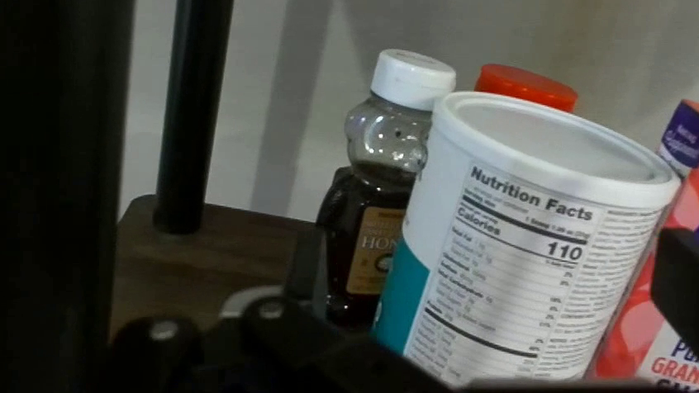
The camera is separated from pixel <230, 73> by 50.1 centimetres.
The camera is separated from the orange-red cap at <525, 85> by 30.7 centimetres.
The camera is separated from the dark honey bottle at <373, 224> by 30.4 centimetres.
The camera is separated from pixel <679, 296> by 14.4 centimetres.
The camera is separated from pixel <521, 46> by 50.4 centimetres.
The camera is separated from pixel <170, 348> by 10.4 centimetres.
